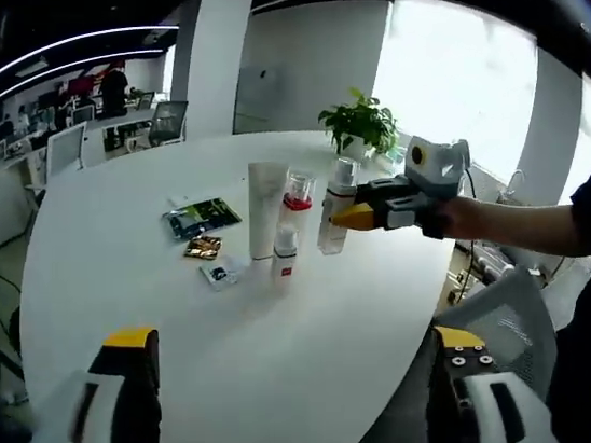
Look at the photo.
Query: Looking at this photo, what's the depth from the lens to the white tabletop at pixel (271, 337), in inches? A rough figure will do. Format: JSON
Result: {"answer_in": 11}
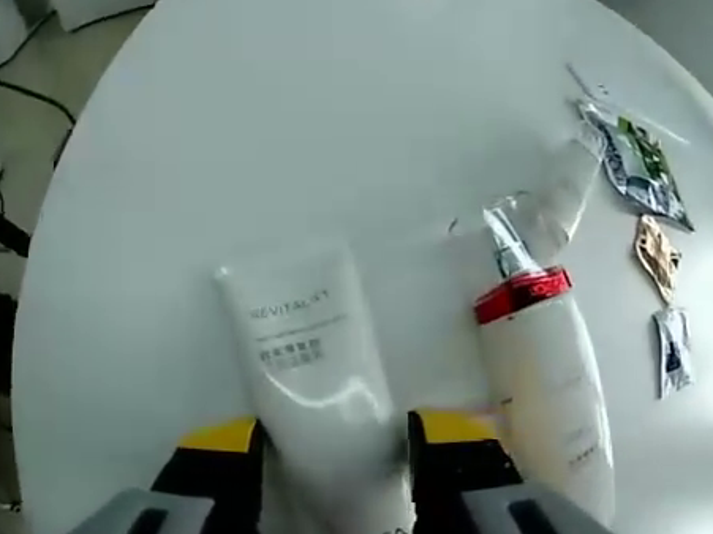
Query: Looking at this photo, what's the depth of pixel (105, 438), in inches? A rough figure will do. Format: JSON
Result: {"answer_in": 4}
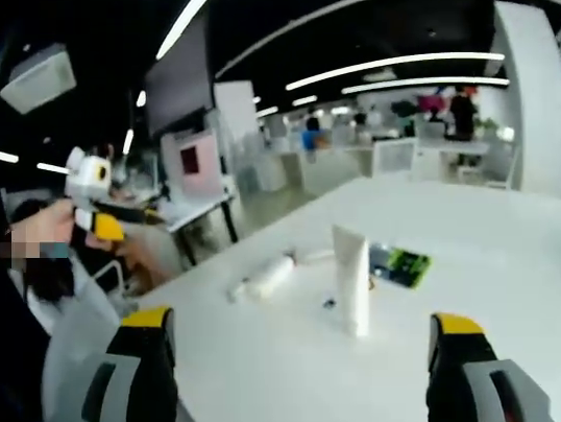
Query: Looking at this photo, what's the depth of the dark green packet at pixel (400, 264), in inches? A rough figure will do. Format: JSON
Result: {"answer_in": 17}
